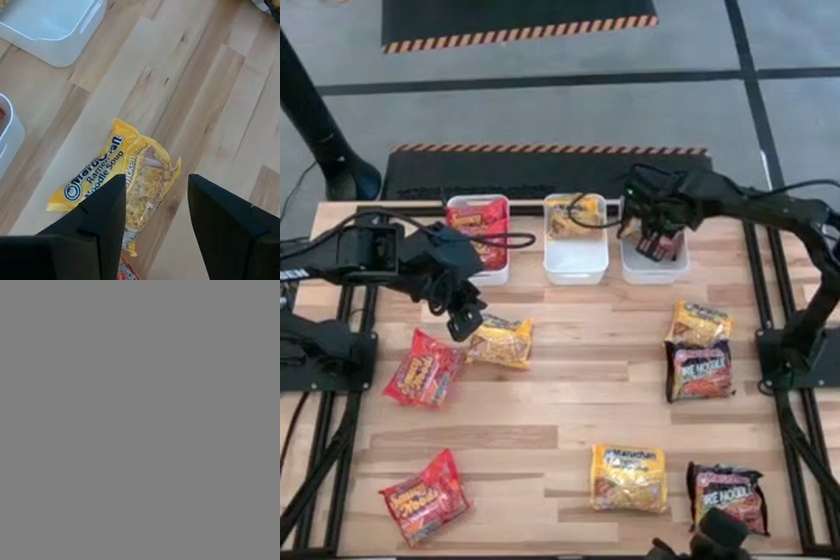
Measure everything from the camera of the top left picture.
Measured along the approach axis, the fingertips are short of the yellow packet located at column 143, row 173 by 18.1 cm.
